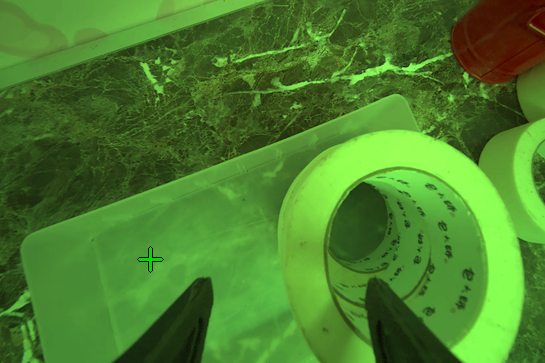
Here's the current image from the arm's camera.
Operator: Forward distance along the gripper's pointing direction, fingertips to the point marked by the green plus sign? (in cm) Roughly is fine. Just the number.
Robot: 7
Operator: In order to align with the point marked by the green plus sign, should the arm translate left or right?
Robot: left
